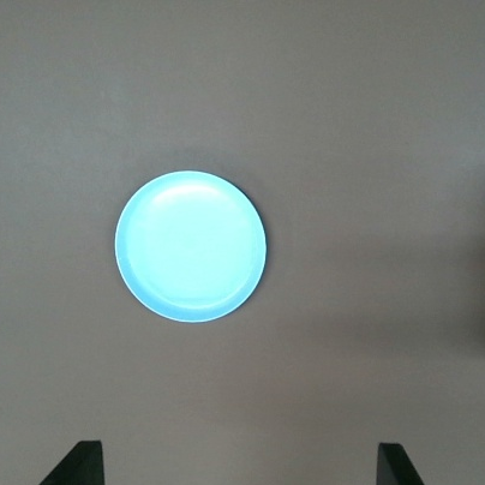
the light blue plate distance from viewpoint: 58.0 centimetres.
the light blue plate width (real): 18.6 centimetres.
